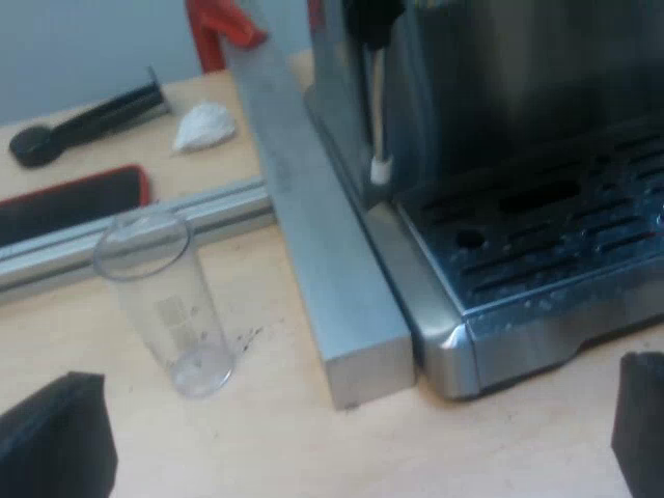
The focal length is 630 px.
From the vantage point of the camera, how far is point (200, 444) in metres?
0.378

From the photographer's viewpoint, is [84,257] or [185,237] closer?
[185,237]

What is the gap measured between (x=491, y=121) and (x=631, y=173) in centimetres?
9.7

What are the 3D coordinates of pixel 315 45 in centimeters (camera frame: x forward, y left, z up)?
(47.0, 1.8, 16.3)

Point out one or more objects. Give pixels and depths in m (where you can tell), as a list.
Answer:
- metal bar [311,238]: 0.418 m
- measuring glass [161,301]
- table [271,446]: 0.371 m
- espresso machine [488,61]: 0.380 m

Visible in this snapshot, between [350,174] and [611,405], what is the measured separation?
0.224 m

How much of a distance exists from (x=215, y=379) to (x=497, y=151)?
0.241 metres

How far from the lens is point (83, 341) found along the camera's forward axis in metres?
0.448

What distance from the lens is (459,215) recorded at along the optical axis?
0.406 metres

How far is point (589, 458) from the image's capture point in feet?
1.120

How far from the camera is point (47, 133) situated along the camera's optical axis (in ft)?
1.997

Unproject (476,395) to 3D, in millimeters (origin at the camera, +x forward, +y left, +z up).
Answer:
(376, -81, -78)

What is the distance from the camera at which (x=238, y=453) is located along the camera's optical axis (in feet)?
1.215

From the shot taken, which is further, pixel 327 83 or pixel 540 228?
pixel 327 83

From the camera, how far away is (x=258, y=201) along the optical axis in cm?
48.7

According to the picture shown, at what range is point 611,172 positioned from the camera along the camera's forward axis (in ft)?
1.360

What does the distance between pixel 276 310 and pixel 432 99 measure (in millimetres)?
178

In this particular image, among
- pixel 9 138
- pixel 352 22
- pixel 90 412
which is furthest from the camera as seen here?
pixel 9 138
